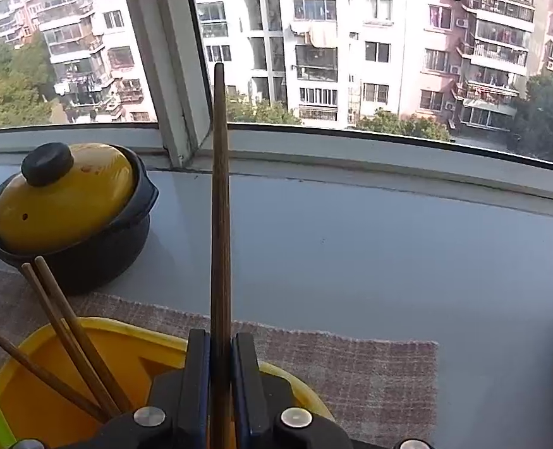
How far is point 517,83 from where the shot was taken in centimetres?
36.4

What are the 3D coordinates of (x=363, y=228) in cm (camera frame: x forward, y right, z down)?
(38.9, 8.9, 0.4)

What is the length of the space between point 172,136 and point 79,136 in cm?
18.2

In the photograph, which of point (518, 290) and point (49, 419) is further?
point (518, 290)

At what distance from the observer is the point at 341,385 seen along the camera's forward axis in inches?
10.50

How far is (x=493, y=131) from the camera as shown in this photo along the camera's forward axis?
1.364 ft

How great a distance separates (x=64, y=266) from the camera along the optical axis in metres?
0.29

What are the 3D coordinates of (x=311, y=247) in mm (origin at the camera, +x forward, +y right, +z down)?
(372, 34, 22)

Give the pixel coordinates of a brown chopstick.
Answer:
[220,211]

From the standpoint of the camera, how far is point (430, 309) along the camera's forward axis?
1.037 ft

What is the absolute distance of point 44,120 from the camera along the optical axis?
54.0cm

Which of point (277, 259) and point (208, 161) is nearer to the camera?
point (277, 259)

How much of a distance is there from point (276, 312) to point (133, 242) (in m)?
0.14

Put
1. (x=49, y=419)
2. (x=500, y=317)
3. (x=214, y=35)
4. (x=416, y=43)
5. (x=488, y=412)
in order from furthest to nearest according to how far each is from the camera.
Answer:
(x=214, y=35) > (x=416, y=43) > (x=500, y=317) > (x=488, y=412) > (x=49, y=419)

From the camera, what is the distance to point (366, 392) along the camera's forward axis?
0.859ft

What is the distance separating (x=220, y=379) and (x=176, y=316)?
22.1 cm

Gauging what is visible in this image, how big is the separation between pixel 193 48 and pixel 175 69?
0.107 ft

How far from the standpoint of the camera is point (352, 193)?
42.8 centimetres
